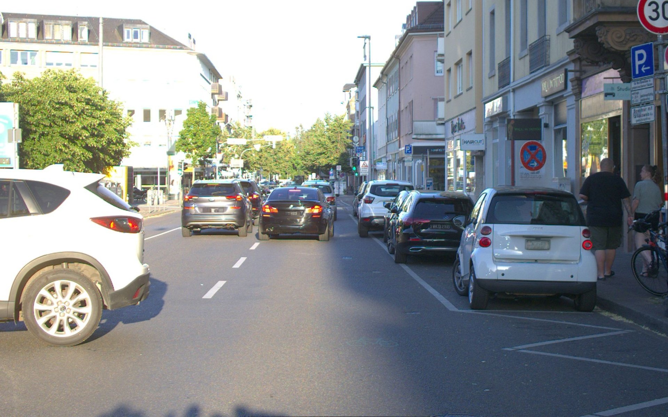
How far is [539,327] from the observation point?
13569 mm

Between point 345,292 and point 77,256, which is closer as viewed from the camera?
point 77,256

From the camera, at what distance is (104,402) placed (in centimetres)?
852

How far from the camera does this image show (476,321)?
46.3 feet

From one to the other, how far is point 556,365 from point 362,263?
13446mm

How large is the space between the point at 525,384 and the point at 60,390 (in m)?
3.65

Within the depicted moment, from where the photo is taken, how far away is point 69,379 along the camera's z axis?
960 centimetres

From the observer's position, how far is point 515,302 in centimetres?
1500

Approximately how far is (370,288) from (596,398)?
974 centimetres

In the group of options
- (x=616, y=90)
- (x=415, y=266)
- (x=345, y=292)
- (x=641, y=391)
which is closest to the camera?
(x=641, y=391)

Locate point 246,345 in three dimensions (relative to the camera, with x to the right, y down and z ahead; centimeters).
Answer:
(-83, 136, 1156)

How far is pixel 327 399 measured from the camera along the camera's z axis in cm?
875

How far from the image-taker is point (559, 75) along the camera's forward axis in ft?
106

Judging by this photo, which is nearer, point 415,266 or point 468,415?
point 468,415

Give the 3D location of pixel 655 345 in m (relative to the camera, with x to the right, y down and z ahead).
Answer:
(3.33, 1.44, 12.25)

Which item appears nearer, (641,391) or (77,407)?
(77,407)

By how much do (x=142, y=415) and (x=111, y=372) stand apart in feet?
6.46

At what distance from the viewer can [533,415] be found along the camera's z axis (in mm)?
8295

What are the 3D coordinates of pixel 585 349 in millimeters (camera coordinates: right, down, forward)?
(2480, 1411, 11663)

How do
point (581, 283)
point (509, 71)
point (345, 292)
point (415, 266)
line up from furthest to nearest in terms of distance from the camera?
point (509, 71), point (415, 266), point (345, 292), point (581, 283)

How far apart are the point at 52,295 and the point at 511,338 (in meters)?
4.70

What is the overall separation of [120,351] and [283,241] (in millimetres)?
20523

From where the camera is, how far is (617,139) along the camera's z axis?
25.1 m
